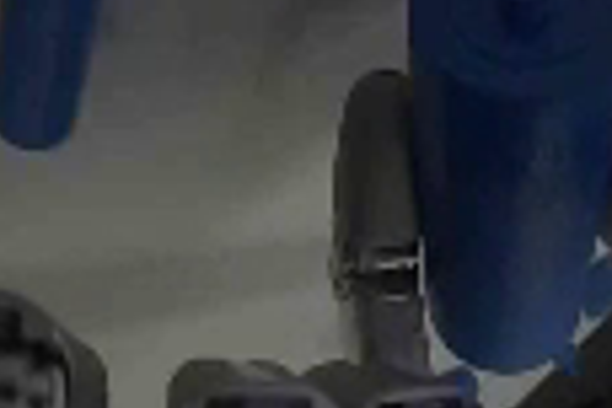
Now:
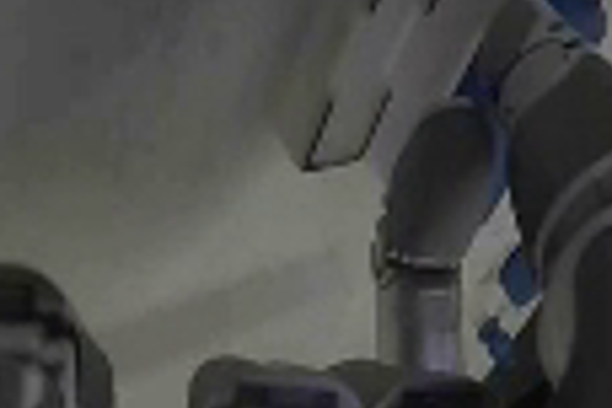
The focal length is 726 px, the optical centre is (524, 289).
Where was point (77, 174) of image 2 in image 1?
[242, 87]
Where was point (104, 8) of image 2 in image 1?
out of view
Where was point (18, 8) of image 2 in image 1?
out of view
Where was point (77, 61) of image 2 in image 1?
out of view
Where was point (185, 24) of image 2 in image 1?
out of view
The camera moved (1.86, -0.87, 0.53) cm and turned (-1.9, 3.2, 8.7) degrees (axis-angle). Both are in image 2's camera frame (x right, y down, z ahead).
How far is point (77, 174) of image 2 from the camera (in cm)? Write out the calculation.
Match in image 1: (242, 87)
Lens distortion: too large to triangulate
Depth by eye ≈ 12.0 cm
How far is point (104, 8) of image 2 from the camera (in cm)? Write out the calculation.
Match in image 1: out of view, so can't triangulate
Depth by eye ≈ 10.2 cm
